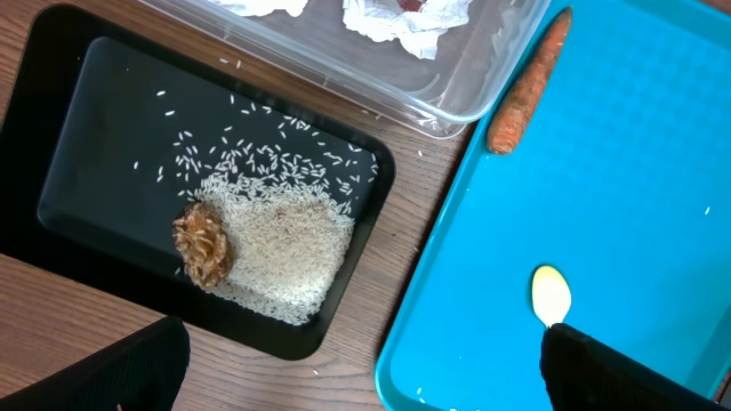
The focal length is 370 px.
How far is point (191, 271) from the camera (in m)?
0.297
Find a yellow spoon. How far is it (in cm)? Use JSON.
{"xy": [552, 292], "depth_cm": 32.9}
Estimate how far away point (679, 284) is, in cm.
33.3
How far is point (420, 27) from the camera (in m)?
0.274
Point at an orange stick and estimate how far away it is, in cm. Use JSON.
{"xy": [516, 109], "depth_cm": 28.0}
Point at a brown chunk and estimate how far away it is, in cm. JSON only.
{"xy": [199, 234], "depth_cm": 29.2}
